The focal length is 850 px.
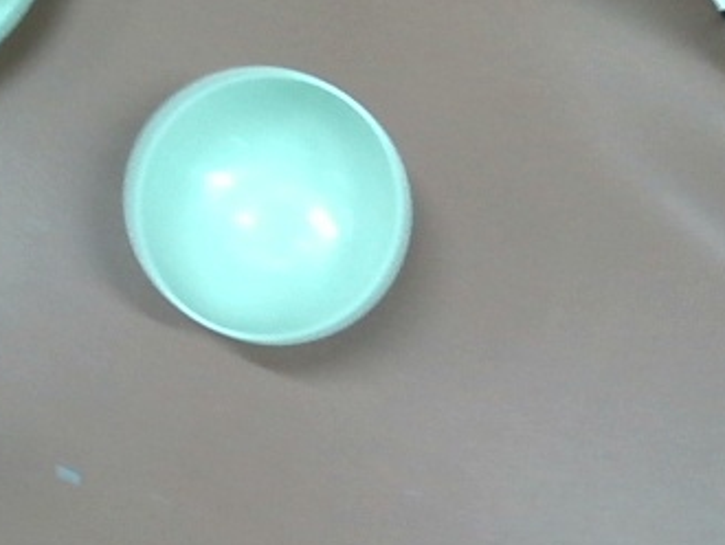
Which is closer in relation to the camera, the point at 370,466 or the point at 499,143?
the point at 370,466

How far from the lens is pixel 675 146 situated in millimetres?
511

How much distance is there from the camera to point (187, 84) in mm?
474

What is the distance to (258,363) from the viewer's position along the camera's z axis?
1.491 ft

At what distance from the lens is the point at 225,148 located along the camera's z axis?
44.6 cm

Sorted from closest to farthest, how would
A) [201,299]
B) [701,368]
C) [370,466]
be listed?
[201,299] → [370,466] → [701,368]

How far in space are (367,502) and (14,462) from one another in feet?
0.614

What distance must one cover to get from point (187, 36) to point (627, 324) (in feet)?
0.963

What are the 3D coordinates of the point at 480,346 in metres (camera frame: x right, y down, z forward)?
(0.065, 0.042, 0.474)

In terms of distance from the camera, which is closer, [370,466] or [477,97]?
[370,466]

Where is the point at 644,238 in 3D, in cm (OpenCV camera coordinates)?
(16.2, -1.8, 49.9)

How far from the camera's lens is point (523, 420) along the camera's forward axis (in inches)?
18.55

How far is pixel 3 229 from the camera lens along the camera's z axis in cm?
44.6

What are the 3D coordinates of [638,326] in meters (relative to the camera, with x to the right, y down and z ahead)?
(0.156, 0.032, 0.490)

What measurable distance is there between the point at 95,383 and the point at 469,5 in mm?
298

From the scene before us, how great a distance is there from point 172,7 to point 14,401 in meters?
0.230

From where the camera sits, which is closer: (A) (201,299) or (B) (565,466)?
(A) (201,299)

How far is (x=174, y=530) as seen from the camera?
0.433 meters

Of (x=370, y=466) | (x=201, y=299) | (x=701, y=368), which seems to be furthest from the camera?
(x=701, y=368)

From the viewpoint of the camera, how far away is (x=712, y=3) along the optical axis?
20.83 inches

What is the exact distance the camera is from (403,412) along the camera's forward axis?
1.515 ft

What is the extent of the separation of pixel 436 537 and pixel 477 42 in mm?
279

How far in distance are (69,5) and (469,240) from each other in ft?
0.833
